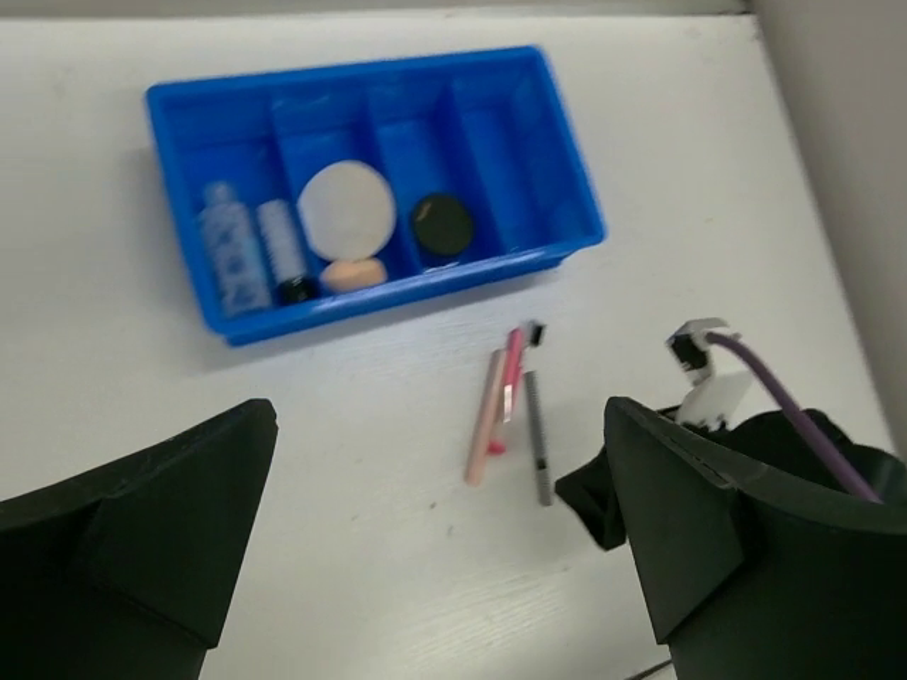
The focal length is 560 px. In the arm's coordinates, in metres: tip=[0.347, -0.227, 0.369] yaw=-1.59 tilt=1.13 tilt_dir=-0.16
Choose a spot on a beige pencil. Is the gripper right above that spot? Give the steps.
Beige pencil: at (489, 410)
Spot straight below the gripper: (337, 451)
Gap right in the picture ~ 0.138 m
Gap up in the picture ~ 0.040 m
Picture right, in the arm's axes = (cos(yaw), sin(yaw)) = (cos(-1.59), sin(-1.59)) = (-0.019, -1.000)
Picture up, in the arm's axes = (-sin(yaw), cos(yaw)) = (1.000, -0.019)
Move = gap right * picture right + gap up * picture up = 0.138 * (-0.019, -1.000) + 0.040 * (1.000, -0.019) = (0.037, -0.139) m
Target = tip + move = (0.347, -0.227) + (0.037, -0.139) = (0.384, -0.366) m
Length of the move = sqrt(0.037**2 + (-0.139)**2) = 0.144 m
Lined up (within 0.02 m)? 0.144 >= 0.02, so no
